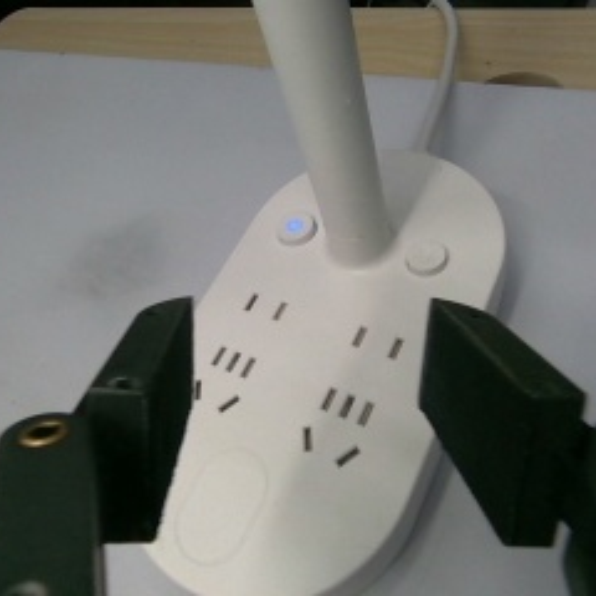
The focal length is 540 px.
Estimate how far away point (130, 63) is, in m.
0.397
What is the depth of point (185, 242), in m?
0.273
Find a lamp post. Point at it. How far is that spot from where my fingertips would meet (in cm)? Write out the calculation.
Where the fingertips would meet: pixel (297, 329), depth ≈ 11.2 cm
Lamp post: pixel (326, 127), depth ≈ 14.6 cm
Forward = object depth - fingertip depth = 14.6 - 11.2 = 3.4 cm
Right of the fingertips ≈ 1.1 cm
Down from the fingertips ≈ -5.3 cm
Straight-line distance = √(forward² + right² + down²) = √(3.4² + 1.1² + (-5.3)²) = 6.4 cm
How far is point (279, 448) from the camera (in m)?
0.168
